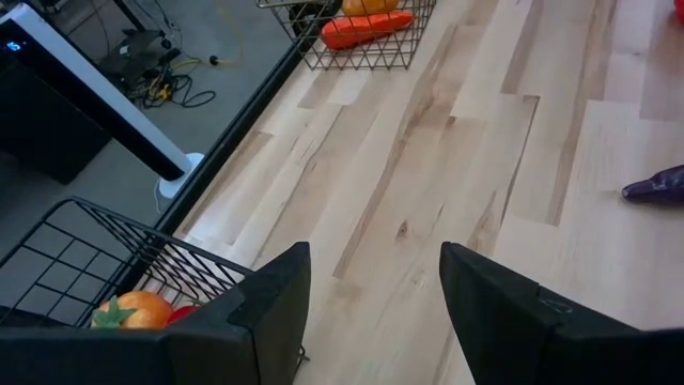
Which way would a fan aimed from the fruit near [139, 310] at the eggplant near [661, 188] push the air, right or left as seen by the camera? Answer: right
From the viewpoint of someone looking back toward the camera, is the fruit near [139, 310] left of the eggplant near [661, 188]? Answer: no
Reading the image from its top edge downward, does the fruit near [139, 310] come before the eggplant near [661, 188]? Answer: no
